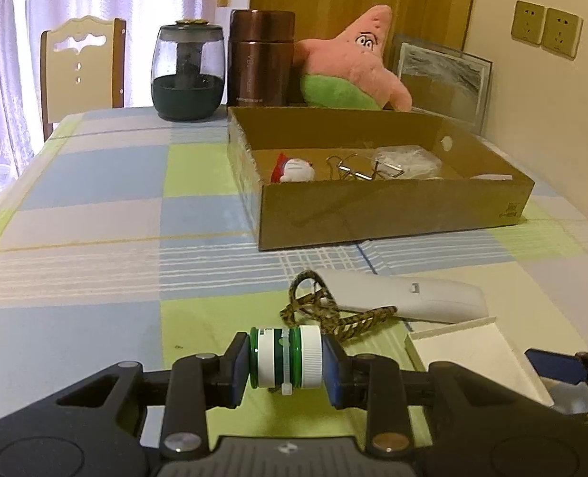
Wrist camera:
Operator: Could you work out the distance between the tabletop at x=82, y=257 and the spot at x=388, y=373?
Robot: Looks like 27.0 centimeters.
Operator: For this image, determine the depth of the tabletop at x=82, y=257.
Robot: Depth: 26.4 centimeters.
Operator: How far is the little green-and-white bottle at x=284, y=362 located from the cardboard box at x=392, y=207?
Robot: Around 21.2 centimeters, point to point.
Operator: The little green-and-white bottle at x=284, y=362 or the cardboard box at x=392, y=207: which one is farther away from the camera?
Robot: The cardboard box is deeper.
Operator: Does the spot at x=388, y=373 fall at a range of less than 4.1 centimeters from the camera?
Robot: No.
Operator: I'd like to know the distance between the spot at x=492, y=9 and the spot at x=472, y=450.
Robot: 85.5 centimeters or so.
